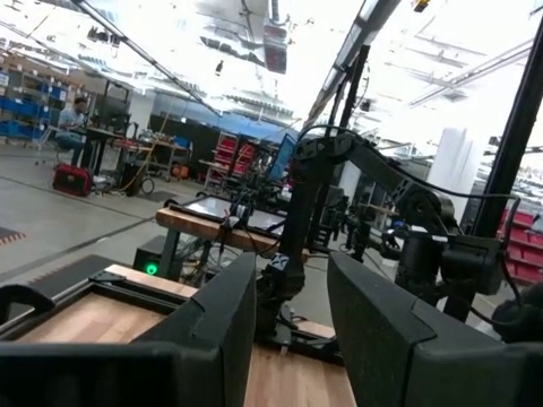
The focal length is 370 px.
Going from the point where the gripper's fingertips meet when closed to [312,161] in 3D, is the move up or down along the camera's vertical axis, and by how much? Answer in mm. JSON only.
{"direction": "up", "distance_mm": 102}

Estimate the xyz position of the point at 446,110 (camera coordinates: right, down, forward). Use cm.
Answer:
(227.2, -121.4, 480.7)

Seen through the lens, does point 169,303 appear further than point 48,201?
No

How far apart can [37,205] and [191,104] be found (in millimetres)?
2709

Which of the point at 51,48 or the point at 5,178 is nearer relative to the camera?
the point at 5,178

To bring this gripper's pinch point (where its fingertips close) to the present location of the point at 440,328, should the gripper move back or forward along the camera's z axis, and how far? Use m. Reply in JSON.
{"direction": "back", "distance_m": 0.046}

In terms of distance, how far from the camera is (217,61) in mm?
5523

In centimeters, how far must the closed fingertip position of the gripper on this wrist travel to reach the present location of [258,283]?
64.9

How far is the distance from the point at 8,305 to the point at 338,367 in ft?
2.01

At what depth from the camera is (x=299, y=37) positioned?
4.55 metres

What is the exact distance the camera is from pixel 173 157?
5.89m

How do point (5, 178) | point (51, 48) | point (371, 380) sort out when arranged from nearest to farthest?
point (371, 380) < point (5, 178) < point (51, 48)

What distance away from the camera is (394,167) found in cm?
60.8

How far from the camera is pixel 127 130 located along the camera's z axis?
18.626 ft

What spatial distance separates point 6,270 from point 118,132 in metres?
3.51

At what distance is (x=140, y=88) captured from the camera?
5.74m

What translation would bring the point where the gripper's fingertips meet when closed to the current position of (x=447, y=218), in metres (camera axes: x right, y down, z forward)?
(0.255, 0.003, 0.442)

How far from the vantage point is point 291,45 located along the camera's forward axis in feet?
15.71

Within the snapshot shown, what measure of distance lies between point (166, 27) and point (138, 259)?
172.30 inches

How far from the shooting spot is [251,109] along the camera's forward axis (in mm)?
5626

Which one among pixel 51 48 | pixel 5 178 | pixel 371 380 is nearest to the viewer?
pixel 371 380

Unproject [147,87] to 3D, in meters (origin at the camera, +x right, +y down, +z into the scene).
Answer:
(-1.956, -1.831, 5.734)

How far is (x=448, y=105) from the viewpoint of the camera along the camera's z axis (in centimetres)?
477.4

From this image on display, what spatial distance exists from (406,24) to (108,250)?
3635 mm

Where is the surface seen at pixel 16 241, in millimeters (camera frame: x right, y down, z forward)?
(-2180, 324, 3049)

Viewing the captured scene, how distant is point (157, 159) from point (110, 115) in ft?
3.18

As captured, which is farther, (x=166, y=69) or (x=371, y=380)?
(x=166, y=69)
